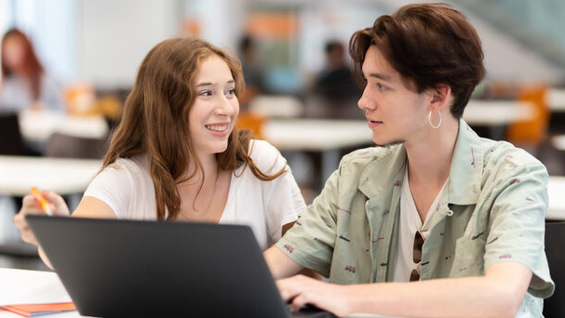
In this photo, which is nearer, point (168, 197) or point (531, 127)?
point (168, 197)

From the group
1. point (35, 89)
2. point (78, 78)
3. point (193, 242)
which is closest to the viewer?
point (193, 242)

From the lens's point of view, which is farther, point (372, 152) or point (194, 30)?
point (194, 30)

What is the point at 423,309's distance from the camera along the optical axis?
1521 mm

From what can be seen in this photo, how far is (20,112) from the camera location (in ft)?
20.5

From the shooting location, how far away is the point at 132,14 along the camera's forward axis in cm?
1258

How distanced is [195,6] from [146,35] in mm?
996

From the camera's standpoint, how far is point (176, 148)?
7.11 ft

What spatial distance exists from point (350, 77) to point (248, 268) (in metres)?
7.50

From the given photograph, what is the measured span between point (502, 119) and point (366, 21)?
24.5 feet

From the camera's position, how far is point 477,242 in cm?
173

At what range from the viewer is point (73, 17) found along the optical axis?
12.1 metres

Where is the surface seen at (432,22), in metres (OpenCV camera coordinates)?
(0.29, -0.26, 1.75)

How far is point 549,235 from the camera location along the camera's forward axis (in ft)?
6.37

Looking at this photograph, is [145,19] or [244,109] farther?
[145,19]

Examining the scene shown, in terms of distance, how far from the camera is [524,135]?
735 centimetres

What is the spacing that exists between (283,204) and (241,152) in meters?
0.17

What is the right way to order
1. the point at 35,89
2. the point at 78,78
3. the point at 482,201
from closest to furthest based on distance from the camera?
1. the point at 482,201
2. the point at 35,89
3. the point at 78,78

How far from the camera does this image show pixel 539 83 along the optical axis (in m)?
11.9

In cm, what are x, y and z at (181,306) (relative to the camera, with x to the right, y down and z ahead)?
(-16, 24, 145)

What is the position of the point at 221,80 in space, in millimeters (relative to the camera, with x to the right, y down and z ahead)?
(-146, -187, 2149)

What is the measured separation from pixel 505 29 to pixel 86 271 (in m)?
12.4

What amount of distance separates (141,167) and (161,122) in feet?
0.45
